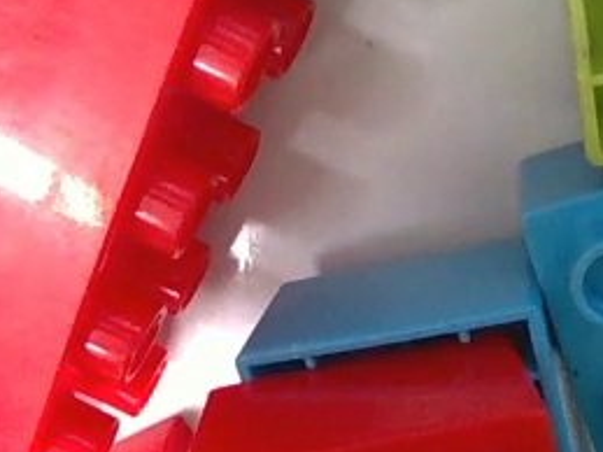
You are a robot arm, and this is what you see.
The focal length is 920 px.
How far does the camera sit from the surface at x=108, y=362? 9.3 cm
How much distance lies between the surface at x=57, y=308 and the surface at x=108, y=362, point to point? 0.8 cm
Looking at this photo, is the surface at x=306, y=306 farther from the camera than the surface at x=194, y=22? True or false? true
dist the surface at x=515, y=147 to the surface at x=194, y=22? 4.4 cm
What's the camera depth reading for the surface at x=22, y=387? 9.3 cm
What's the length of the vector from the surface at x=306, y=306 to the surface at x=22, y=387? 3.1 cm
